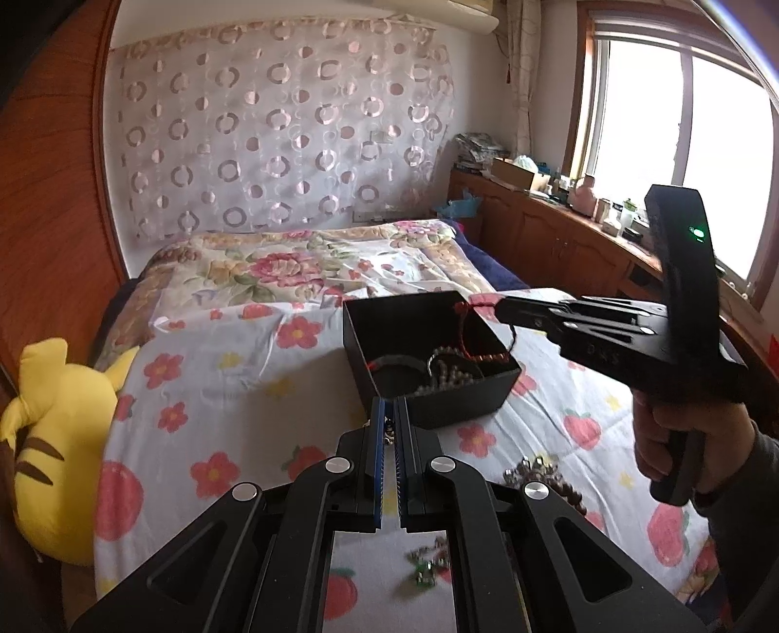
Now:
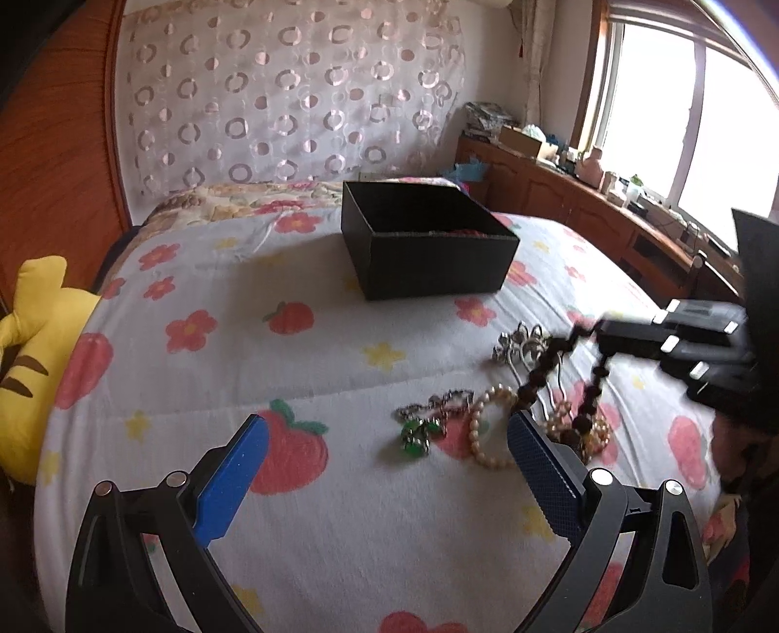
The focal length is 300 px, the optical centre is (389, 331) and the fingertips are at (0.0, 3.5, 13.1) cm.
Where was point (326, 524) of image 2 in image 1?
out of view
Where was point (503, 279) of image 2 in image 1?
[503, 400]
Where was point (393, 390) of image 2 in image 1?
[404, 535]
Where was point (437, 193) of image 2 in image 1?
[437, 301]
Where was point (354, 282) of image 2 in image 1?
[361, 417]
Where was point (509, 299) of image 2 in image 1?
[509, 417]
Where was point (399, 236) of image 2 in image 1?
[404, 397]
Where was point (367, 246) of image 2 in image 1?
[374, 402]
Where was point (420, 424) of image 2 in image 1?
[429, 566]
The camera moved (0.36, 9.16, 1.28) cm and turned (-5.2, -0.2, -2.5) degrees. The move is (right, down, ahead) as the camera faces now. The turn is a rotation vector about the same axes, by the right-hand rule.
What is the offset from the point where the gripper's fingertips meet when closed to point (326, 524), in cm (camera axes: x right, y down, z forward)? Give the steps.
Same point in image 1: out of view, so can't triangulate
Depth ≈ 11.3 cm
Right of the camera ≈ -2.8 cm
Down from the camera ≈ 8.7 cm
Offset = (right, down, depth) - fingertips = (-2.8, 8.7, 11.3) - (0.0, 3.5, 13.1) = (-2.8, 5.2, -1.8) cm
Between the fingers? no
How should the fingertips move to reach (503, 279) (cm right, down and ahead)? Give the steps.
Same point in image 1: (503, 400)
Lens distortion: too large to triangulate
Depth ≈ 25.3 cm
Right of the camera ≈ 10.2 cm
Down from the camera ≈ -4.6 cm
Offset = (right, down, depth) - fingertips = (10.2, -4.6, 25.3) - (0.0, 3.5, 13.1) = (10.2, -8.1, 12.2) cm
Between the fingers? no
